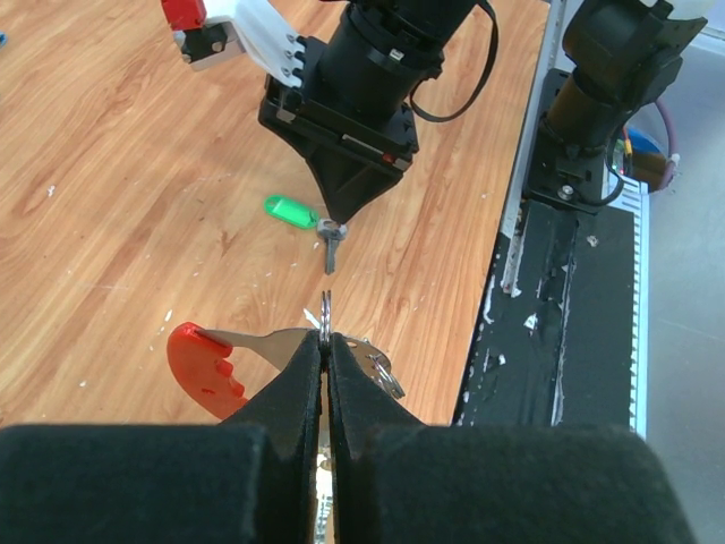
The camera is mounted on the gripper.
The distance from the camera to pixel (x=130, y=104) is 439 mm.
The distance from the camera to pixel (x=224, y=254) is 374 mm.
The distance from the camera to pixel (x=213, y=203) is 397 mm.
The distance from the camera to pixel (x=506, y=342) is 377 mm.
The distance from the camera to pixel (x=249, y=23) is 265 mm.
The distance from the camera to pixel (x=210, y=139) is 432 mm.
